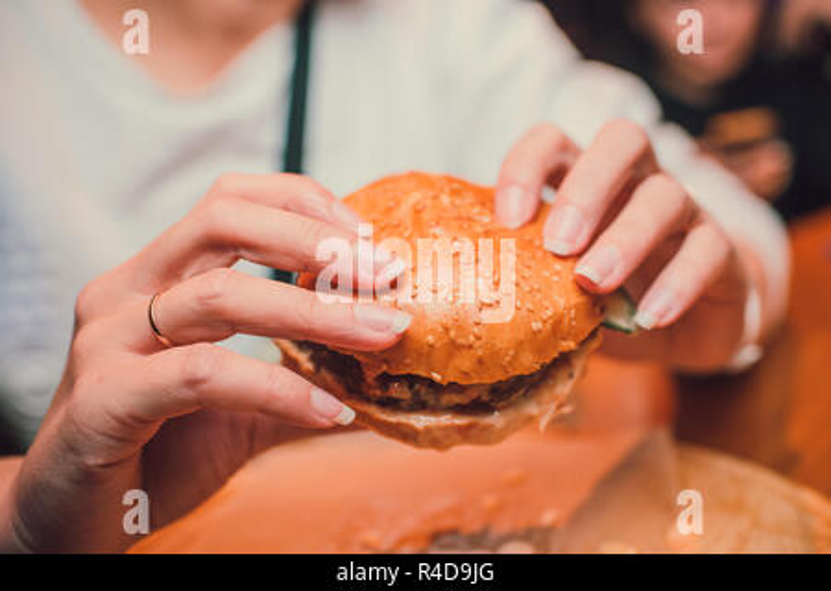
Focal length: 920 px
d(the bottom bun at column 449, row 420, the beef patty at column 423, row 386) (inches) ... 0.5
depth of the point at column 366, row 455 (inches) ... 15.0
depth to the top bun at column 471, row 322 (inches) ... 11.1
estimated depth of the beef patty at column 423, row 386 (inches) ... 11.7
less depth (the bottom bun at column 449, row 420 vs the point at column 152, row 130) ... bottom bun at column 449, row 420
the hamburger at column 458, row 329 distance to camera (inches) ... 11.1
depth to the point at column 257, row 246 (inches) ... 10.8
